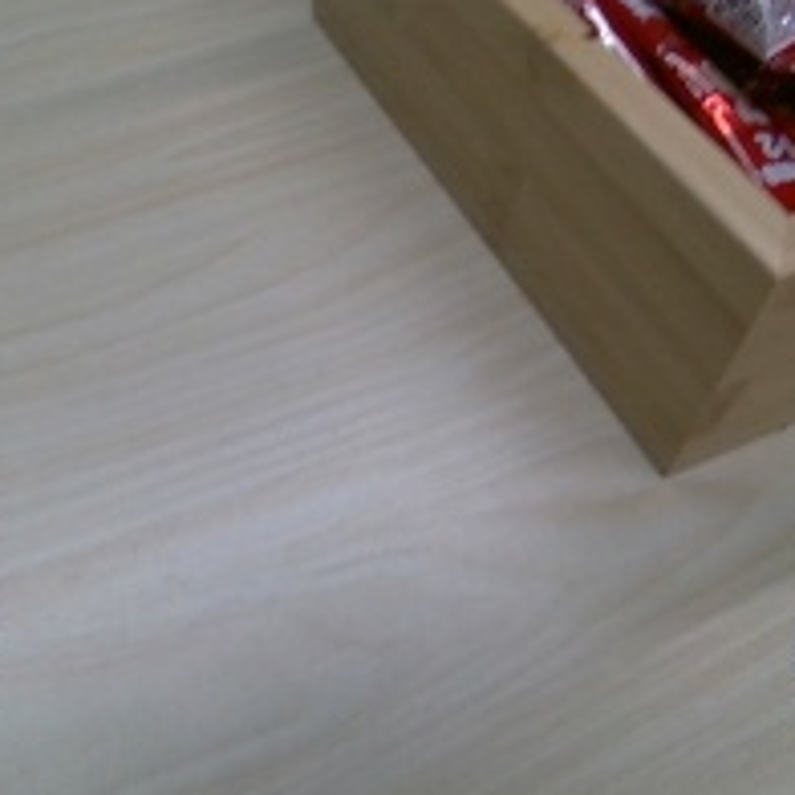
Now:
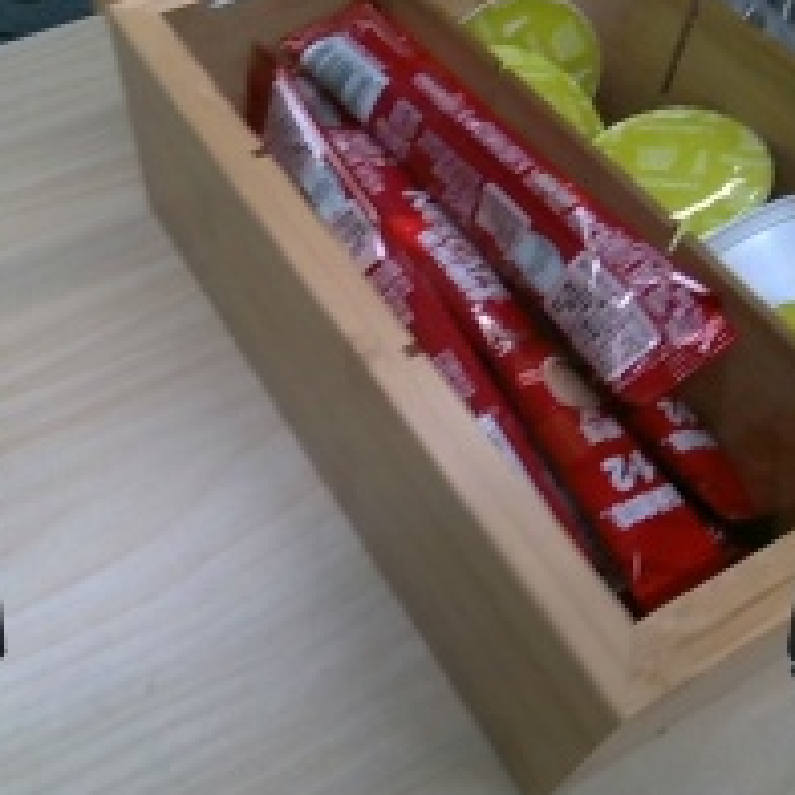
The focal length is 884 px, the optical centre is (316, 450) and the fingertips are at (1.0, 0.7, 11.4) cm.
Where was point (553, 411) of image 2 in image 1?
[713, 95]
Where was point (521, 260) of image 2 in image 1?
out of view
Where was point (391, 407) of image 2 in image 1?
[573, 78]
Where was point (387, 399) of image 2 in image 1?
[569, 72]
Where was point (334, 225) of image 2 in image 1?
out of view
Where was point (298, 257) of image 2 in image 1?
out of view
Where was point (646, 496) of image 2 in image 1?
[791, 166]
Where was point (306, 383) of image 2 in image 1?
[474, 116]
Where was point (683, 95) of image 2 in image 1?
out of view
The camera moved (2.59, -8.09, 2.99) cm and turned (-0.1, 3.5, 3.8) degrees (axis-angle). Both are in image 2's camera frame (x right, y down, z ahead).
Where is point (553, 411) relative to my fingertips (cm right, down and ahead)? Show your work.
Same point in image 1: (713, 95)
Lens distortion: small
Without the rotation = (713, 95) rotated by (0.1, -3.5, -3.8) degrees = (626, 79)
Parallax in y = 79 − 411 = -332 px
Pixels from centre = 79 − 450 = -371 px
Depth = (focal length × move down − pixels from centre × move ahead) / parallax = (884 × (-8.09) − (-371) × 2.99) / (-332) = (-7151.56 − (-1109.29)) / (-332) = -6042.27 / (-332) = 18.2 cm
Right of the camera = (x − centre x) × depth / focal length = (553 − 316) × 18.2 / 884 = 4.9 cm
Down from the camera = (y − centre y) × depth / focal length = (411 − 450) × 18.2 / 884 = -0.8 cm
From the fingertips = (right, down, depth) − fingertips = (4.9, -0.8, 18.2) − (1.0, 0.7, 11.4) = (3.9, -1.5, 6.8) cm
Between the fingers? no
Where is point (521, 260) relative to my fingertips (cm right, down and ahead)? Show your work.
Same point in image 1: out of view, so can't triangulate
Depth ≈ 19.0 cm
Right of the camera = (x − centre x) × depth / focal length = (521 − 316) × 19.0 / 884 = 4.4 cm
Down from the camera = (y − centre y) × depth / focal length = (260 − 450) × 19.0 / 884 = -4.1 cm
From the fingertips = (right, down, depth) − fingertips = (4.4, -4.1, 19.0) − (1.0, 0.7, 11.4) = (3.4, -4.8, 7.6) cm
Between the fingers? no
